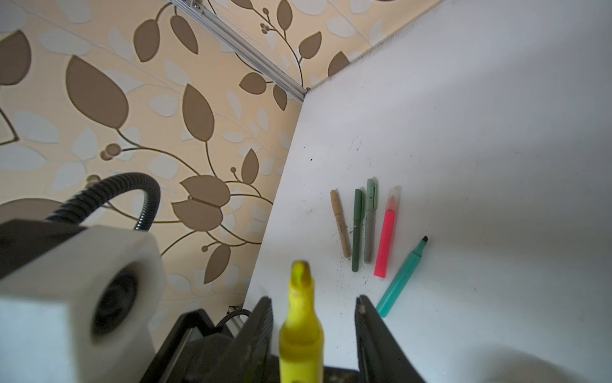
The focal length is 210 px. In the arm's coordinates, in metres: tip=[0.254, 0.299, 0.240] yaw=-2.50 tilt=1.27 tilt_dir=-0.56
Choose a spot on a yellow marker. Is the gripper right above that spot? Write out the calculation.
Yellow marker: pixel (300, 361)
Going straight down, the gripper lands at: (311, 308)
Gap right in the picture: about -0.003 m
Gap up in the picture: about -0.018 m
Picture right, in the arm's axes = (cos(yaw), sin(yaw)) = (cos(-2.50), sin(-2.50)) = (-0.801, -0.598)
Picture up, in the arm's axes = (-sin(yaw), cos(yaw)) = (0.598, -0.801)
Move = gap right * picture right + gap up * picture up = -0.003 * (-0.801, -0.598) + (-0.018) * (0.598, -0.801) = (-0.008, 0.016) m
Goal = tip + move = (0.254, 0.299) + (-0.008, 0.016) = (0.246, 0.315) m
Distance to move = sqrt((-0.008)^2 + 0.016^2) = 0.018 m
Lined up (within 0.02 m)? 0.018 < 0.02, so yes
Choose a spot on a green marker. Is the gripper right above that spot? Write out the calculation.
Green marker: pixel (370, 190)
Going straight down, the gripper lands at: (311, 308)
Gap right in the picture: about -0.086 m (measured parallel to the ground, though from here the point appears right of the landing spot)
Gap up in the picture: about 0.201 m
Picture right, in the arm's axes = (cos(yaw), sin(yaw)) = (cos(-2.50), sin(-2.50)) = (-0.801, -0.598)
Picture up, in the arm's axes = (-sin(yaw), cos(yaw)) = (0.598, -0.801)
Move = gap right * picture right + gap up * picture up = -0.086 * (-0.801, -0.598) + 0.201 * (0.598, -0.801) = (0.189, -0.110) m
Goal = tip + move = (0.254, 0.299) + (0.189, -0.110) = (0.443, 0.189) m
Distance to move = sqrt(0.189^2 + (-0.110)^2) = 0.219 m
Lined up (within 0.02 m)? 0.219 >= 0.02, so no
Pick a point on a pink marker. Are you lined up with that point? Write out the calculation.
Pink marker: pixel (394, 193)
Going straight down, the gripper lands at: (311, 308)
Gap right in the picture: about -0.051 m (measured parallel to the ground, though from here the point appears right of the landing spot)
Gap up in the picture: about 0.183 m
Picture right, in the arm's axes = (cos(yaw), sin(yaw)) = (cos(-2.50), sin(-2.50)) = (-0.801, -0.598)
Picture up, in the arm's axes = (-sin(yaw), cos(yaw)) = (0.598, -0.801)
Move = gap right * picture right + gap up * picture up = -0.051 * (-0.801, -0.598) + 0.183 * (0.598, -0.801) = (0.150, -0.116) m
Goal = tip + move = (0.254, 0.299) + (0.150, -0.116) = (0.404, 0.183) m
Distance to move = sqrt(0.150^2 + (-0.116)^2) = 0.190 m
Lined up (within 0.02 m)? 0.190 >= 0.02, so no
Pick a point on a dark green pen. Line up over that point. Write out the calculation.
Dark green pen: pixel (358, 210)
Going straight down, the gripper lands at: (311, 308)
Gap right in the picture: about -0.119 m (measured parallel to the ground, though from here the point appears right of the landing spot)
Gap up in the picture: about 0.177 m
Picture right, in the arm's axes = (cos(yaw), sin(yaw)) = (cos(-2.50), sin(-2.50)) = (-0.801, -0.598)
Picture up, in the arm's axes = (-sin(yaw), cos(yaw)) = (0.598, -0.801)
Move = gap right * picture right + gap up * picture up = -0.119 * (-0.801, -0.598) + 0.177 * (0.598, -0.801) = (0.201, -0.071) m
Goal = tip + move = (0.254, 0.299) + (0.201, -0.071) = (0.455, 0.228) m
Distance to move = sqrt(0.201^2 + (-0.071)^2) = 0.213 m
Lined up before the move (within 0.02 m)? 0.213 >= 0.02, so no
